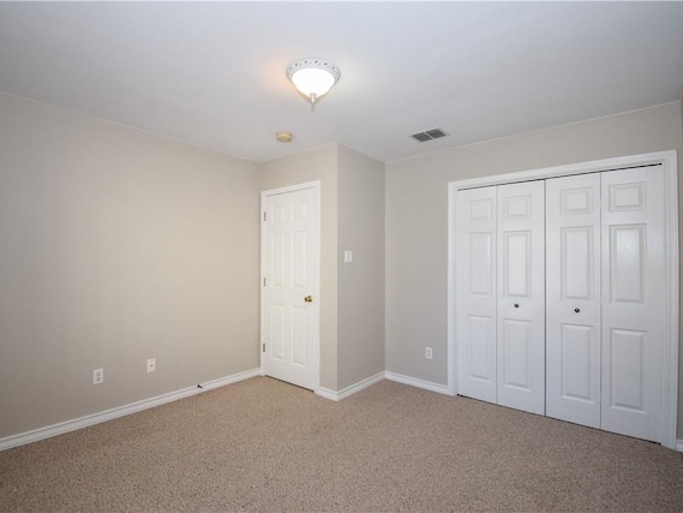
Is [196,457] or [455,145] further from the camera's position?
[455,145]

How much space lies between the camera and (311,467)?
91.1 inches

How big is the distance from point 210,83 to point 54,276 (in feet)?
5.98

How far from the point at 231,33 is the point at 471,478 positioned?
2844 mm

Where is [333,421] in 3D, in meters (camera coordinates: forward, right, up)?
(3.00, -0.07, -1.35)

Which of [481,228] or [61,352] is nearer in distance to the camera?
[61,352]

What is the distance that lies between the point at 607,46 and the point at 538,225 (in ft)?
4.97

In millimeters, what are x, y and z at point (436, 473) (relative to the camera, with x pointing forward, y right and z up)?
(2289, 586, -1349)

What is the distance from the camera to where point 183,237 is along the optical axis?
3420 millimetres

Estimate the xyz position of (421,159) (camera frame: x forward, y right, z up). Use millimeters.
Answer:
(3860, 838, 1021)

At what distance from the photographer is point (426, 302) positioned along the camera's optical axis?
381 centimetres

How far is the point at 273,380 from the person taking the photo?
394 centimetres

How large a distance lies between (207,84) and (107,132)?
119cm

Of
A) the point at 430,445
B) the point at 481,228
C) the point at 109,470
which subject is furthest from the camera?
the point at 481,228

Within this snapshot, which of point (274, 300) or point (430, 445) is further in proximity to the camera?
point (274, 300)

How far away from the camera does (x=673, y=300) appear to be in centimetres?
265

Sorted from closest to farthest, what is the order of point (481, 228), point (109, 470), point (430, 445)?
1. point (109, 470)
2. point (430, 445)
3. point (481, 228)

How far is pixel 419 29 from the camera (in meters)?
1.82

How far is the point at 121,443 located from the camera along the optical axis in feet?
8.31

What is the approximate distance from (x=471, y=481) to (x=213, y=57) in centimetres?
289

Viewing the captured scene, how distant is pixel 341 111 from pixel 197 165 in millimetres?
1629

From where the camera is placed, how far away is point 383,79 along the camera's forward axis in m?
2.30

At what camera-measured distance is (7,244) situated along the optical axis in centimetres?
241
